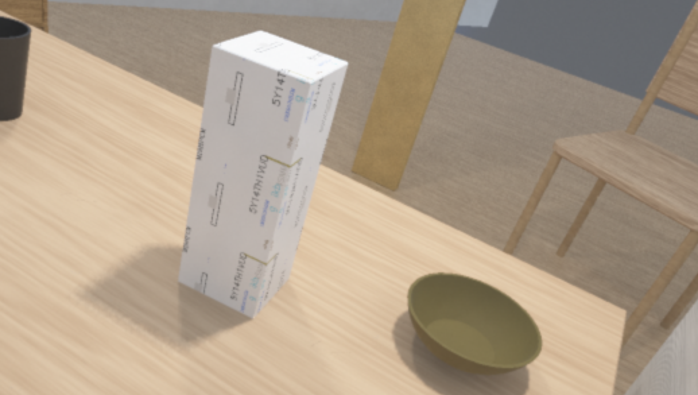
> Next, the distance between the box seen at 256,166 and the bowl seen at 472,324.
around 0.254m
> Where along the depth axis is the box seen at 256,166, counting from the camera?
around 0.415m
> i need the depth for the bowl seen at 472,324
around 0.539m
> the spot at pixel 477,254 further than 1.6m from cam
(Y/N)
N
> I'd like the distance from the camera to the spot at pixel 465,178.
around 2.451m
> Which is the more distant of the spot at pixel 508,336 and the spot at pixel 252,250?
the spot at pixel 508,336
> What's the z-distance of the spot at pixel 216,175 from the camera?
around 0.431m
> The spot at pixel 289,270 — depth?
around 0.518m
